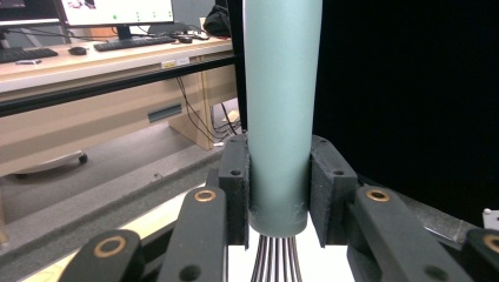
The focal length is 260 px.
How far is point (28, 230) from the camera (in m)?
1.268
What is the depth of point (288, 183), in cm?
9.2
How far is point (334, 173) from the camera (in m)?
0.080
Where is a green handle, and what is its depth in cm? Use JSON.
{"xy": [281, 118], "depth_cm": 8.5}
